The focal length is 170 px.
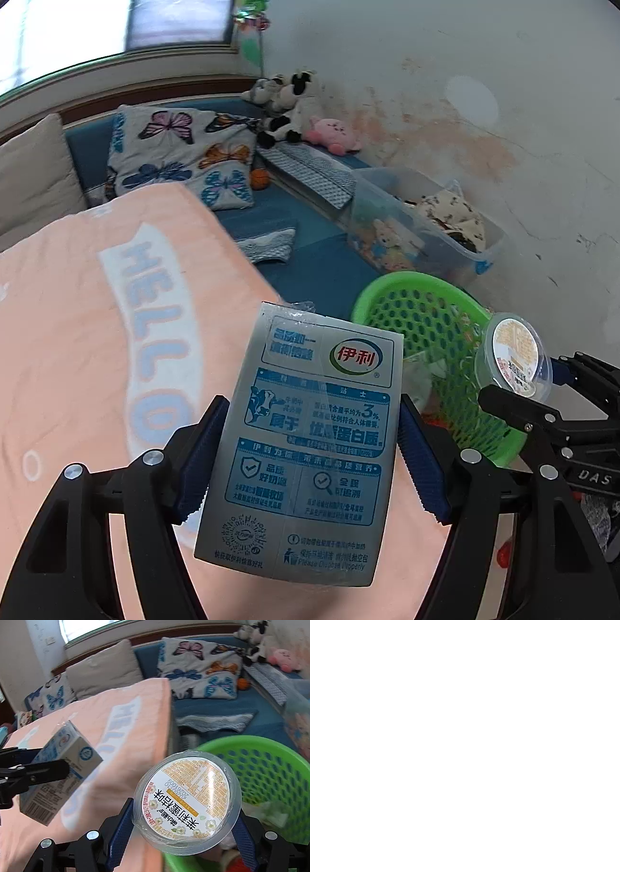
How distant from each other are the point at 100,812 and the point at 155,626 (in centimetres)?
195.0

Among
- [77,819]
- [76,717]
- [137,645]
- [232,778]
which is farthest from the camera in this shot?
[137,645]

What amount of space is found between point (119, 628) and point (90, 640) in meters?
0.379

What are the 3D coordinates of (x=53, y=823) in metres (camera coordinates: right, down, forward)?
(-0.193, 0.134, 0.249)

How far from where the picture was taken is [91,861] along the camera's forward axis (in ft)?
0.186

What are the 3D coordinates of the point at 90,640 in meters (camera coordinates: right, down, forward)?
(-0.825, -1.266, 1.671)

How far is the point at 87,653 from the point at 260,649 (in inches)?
63.49

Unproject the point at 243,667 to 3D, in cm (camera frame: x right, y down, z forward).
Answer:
(60.7, -58.8, 101.6)

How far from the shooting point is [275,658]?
74.6 cm

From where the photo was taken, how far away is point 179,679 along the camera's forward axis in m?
1.080

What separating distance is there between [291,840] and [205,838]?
288 millimetres

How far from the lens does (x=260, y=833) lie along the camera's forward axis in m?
0.068

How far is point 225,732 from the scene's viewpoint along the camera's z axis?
0.728 metres

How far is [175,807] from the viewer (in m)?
0.097

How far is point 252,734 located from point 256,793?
449 millimetres

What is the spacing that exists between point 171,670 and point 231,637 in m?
0.549

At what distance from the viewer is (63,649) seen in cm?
169.2

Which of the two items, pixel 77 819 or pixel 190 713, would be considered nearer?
pixel 77 819

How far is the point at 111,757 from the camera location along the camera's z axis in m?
0.333

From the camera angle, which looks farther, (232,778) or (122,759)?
(122,759)

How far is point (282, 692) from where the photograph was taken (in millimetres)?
650

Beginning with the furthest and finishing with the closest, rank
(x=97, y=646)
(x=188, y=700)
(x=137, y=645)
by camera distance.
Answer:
(x=97, y=646), (x=137, y=645), (x=188, y=700)

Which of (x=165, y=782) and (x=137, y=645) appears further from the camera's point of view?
(x=137, y=645)
